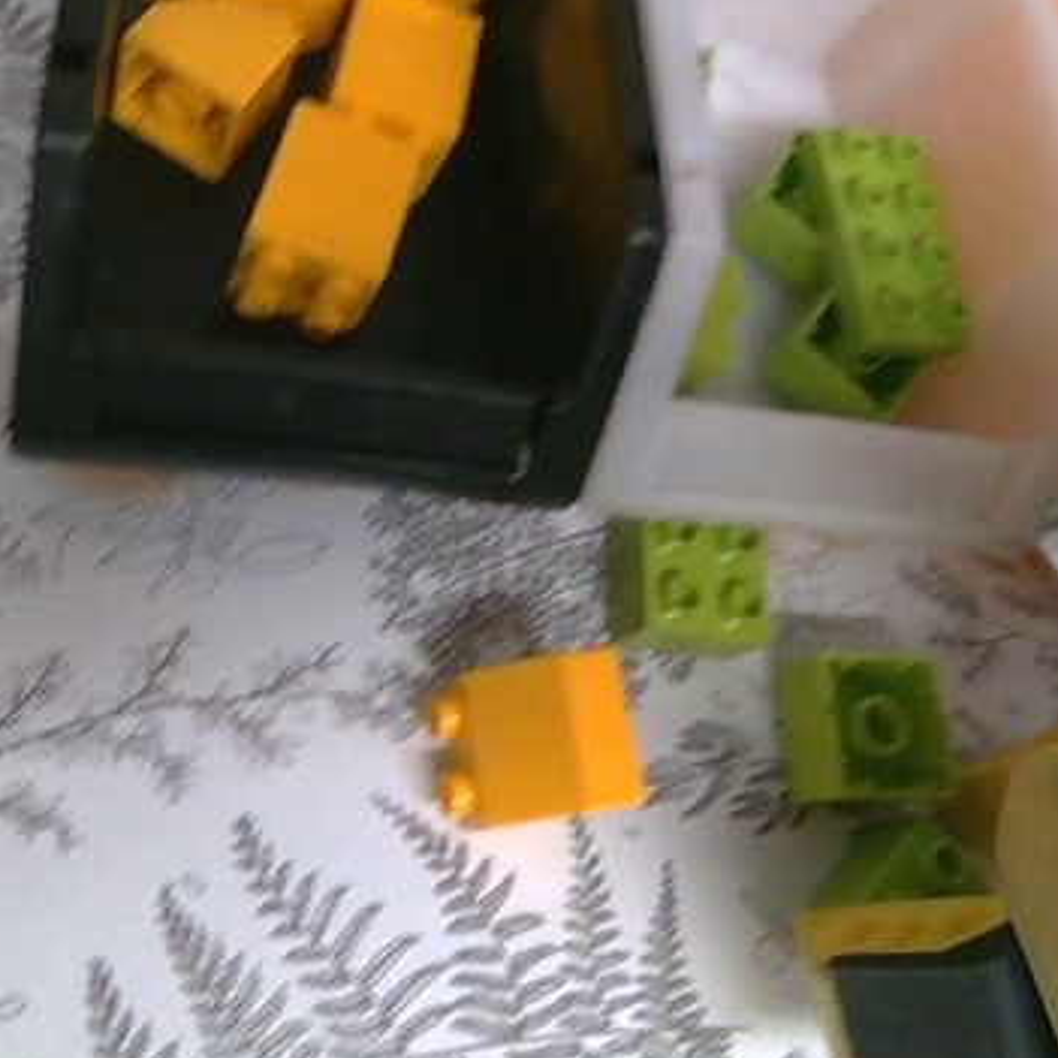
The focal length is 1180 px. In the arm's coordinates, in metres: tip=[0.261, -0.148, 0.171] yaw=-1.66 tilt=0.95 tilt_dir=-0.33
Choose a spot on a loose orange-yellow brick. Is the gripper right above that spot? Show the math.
Loose orange-yellow brick: pixel (535, 739)
Going straight down, the gripper lands at: (158, 896)
Gap right in the image ~ 0.070 m
Gap up in the image ~ 0.028 m
Image right, in the arm's axes = (cos(yaw), sin(yaw)) = (cos(-1.66), sin(-1.66)) = (-0.089, -0.996)
Image up, in the arm's axes = (-sin(yaw), cos(yaw)) = (0.996, -0.089)
Move = gap right * image right + gap up * image up = 0.070 * (-0.089, -0.996) + 0.028 * (0.996, -0.089) = (0.022, -0.072) m
New position = tip + move = (0.261, -0.148) + (0.022, -0.072) = (0.283, -0.220) m
Distance to move = sqrt(0.022**2 + (-0.072)**2) = 0.075 m
Lined up (within 0.02 m)? 0.075 >= 0.02, so no
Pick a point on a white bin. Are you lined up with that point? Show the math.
White bin: pixel (866, 468)
Going straight down, the gripper lands at: (158, 896)
Gap right in the image ~ 0.149 m
Gap up in the image ~ 0.089 m
Image right, in the arm's axes = (cos(yaw), sin(yaw)) = (cos(-1.66), sin(-1.66)) = (-0.089, -0.996)
Image up, in the arm's axes = (-sin(yaw), cos(yaw)) = (0.996, -0.089)
Move = gap right * image right + gap up * image up = 0.149 * (-0.089, -0.996) + 0.089 * (0.996, -0.089) = (0.075, -0.156) m
New position = tip + move = (0.261, -0.148) + (0.075, -0.156) = (0.336, -0.304) m
Distance to move = sqrt(0.075**2 + (-0.156)**2) = 0.173 m
Lined up (within 0.02 m)? 0.173 >= 0.02, so no
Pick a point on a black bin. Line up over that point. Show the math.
Black bin: pixel (324, 423)
Going straight down, the gripper lands at: (158, 896)
Gap right in the image ~ 0.021 m
Gap up in the image ~ 0.087 m
Image right, in the arm's axes = (cos(yaw), sin(yaw)) = (cos(-1.66), sin(-1.66)) = (-0.089, -0.996)
Image up, in the arm's axes = (-sin(yaw), cos(yaw)) = (0.996, -0.089)
Move = gap right * image right + gap up * image up = 0.021 * (-0.089, -0.996) + 0.087 * (0.996, -0.089) = (0.085, -0.029) m
New position = tip + move = (0.261, -0.148) + (0.085, -0.029) = (0.346, -0.177) m
Distance to move = sqrt(0.085**2 + (-0.029)**2) = 0.090 m
Lined up to begin with (within 0.02 m)? 0.090 >= 0.02, so no
